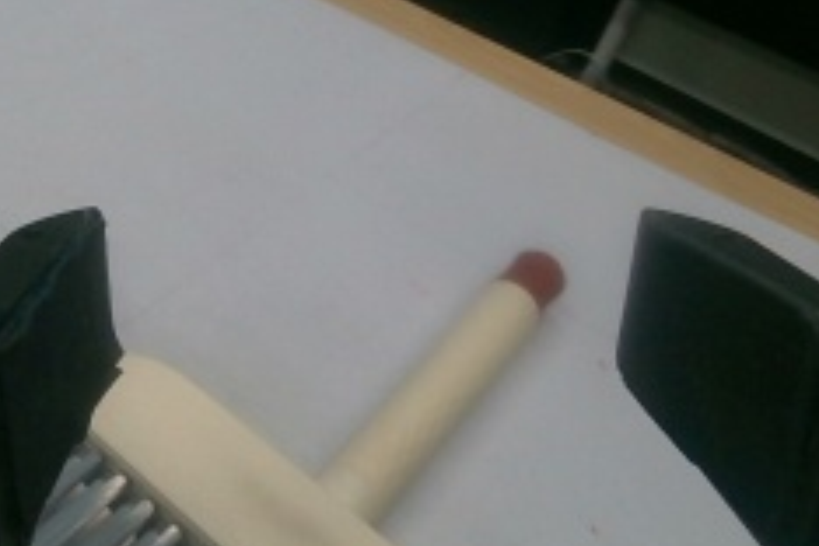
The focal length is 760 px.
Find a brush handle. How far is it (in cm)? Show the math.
Position in the image: (386, 453)
Edges: (425, 364), (474, 404)
Apparent span = sqrt((474 - 425)**2 + (404 - 364)**2) = 63 px
True span ~ 2.0 cm
Distance from the camera = focal length * true span / apparent span = 760 * 2.0 / 63 = 24.1 cm
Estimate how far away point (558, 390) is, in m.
0.264
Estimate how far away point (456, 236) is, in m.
0.318
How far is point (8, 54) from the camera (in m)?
0.352
